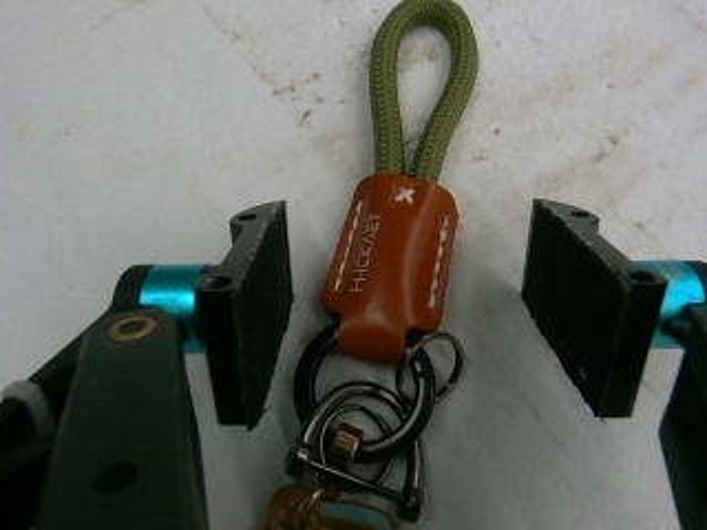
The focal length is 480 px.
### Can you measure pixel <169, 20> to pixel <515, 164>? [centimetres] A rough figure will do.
approximately 11 cm

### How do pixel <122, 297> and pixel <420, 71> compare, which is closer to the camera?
pixel <122, 297>

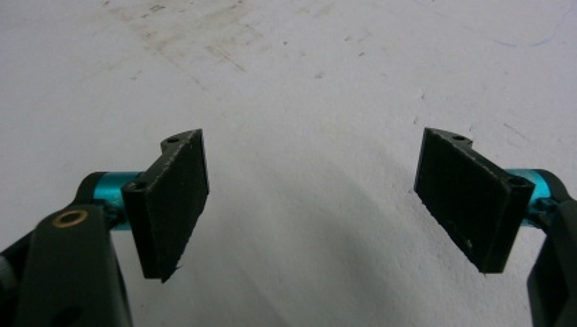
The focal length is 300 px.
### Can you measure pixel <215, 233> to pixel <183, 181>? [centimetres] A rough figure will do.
approximately 3 cm

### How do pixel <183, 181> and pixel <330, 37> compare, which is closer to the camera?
pixel <183, 181>

